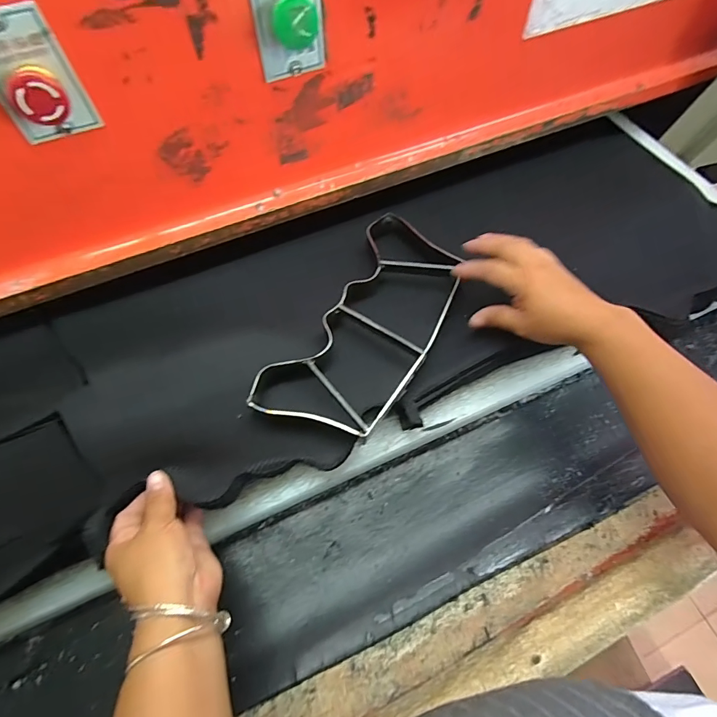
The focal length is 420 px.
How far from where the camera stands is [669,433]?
0.351m

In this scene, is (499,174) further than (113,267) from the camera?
Yes

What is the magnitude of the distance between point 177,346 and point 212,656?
0.326m

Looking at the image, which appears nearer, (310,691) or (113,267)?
(310,691)

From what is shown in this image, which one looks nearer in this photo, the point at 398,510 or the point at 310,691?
the point at 310,691

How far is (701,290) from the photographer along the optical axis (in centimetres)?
48.9

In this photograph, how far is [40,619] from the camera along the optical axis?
1.277ft

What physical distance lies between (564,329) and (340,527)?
0.982 ft

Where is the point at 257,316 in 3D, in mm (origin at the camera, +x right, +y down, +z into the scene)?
(-131, -54, 541)

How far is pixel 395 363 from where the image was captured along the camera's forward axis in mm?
464

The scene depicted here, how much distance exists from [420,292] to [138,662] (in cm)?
42.8

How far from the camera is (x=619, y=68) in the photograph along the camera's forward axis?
1.975ft

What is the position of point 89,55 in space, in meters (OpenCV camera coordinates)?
(-0.209, -0.236, 0.326)

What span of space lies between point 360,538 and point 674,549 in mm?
294

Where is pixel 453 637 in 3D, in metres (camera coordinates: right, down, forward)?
(0.087, 0.255, 0.384)

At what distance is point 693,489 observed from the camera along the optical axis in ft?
1.112

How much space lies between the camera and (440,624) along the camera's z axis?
15.33 inches

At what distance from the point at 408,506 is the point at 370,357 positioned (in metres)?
0.167

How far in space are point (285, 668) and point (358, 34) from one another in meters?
0.587

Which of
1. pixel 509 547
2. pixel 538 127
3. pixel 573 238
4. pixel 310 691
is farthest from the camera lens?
pixel 573 238

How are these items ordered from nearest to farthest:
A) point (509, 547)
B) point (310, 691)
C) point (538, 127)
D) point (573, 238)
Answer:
point (310, 691) < point (509, 547) < point (538, 127) < point (573, 238)

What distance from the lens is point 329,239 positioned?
1.810ft

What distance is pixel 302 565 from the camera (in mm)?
425
